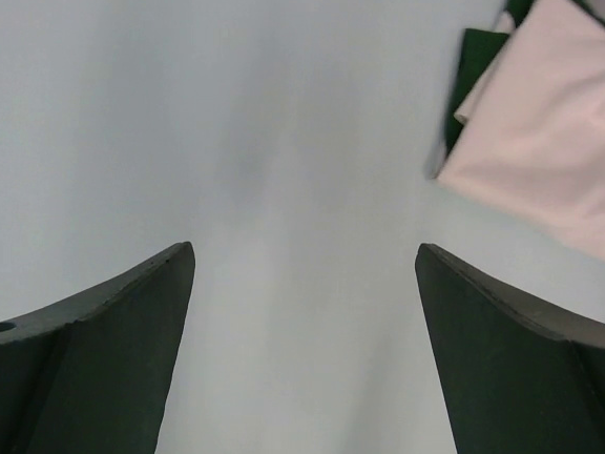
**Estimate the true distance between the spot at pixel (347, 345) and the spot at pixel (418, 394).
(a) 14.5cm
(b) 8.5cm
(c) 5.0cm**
b

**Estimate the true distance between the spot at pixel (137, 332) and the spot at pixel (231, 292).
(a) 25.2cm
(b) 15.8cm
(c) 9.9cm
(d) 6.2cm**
a

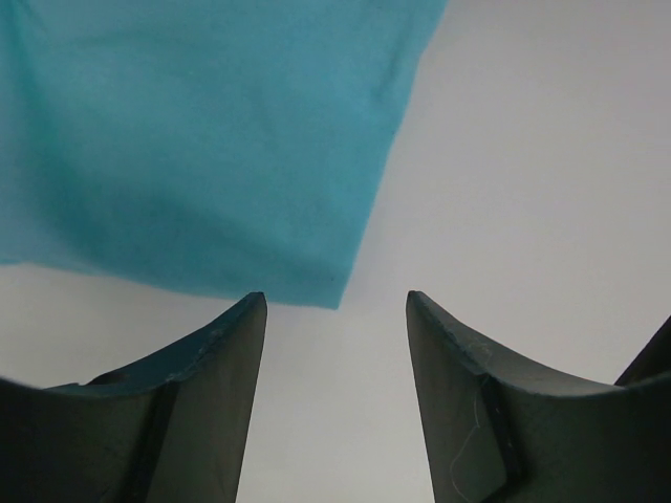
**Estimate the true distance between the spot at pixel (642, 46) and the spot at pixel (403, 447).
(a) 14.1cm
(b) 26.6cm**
b

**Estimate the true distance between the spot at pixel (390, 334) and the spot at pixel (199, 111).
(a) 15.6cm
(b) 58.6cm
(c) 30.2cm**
a

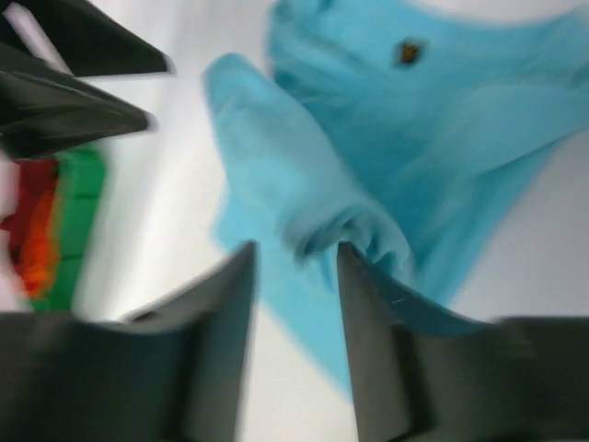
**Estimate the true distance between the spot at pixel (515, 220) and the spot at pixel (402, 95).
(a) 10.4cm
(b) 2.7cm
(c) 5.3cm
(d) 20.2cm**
a

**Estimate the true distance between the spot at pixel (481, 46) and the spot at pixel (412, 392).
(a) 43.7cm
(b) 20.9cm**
b

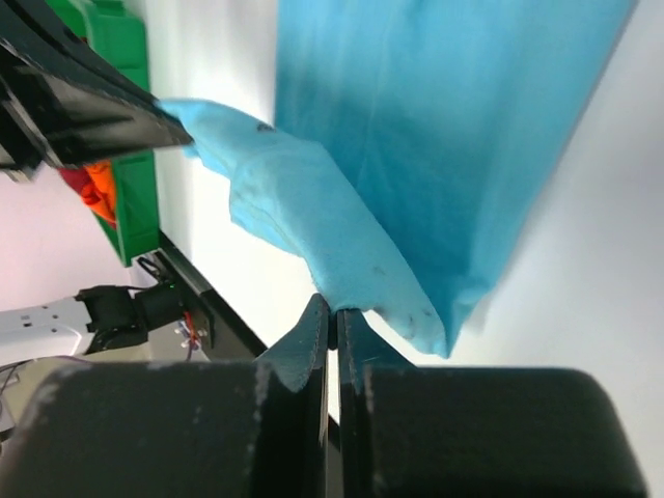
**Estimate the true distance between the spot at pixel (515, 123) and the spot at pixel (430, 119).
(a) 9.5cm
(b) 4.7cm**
b

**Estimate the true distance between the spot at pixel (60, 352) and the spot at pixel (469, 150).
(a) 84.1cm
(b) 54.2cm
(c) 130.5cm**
b

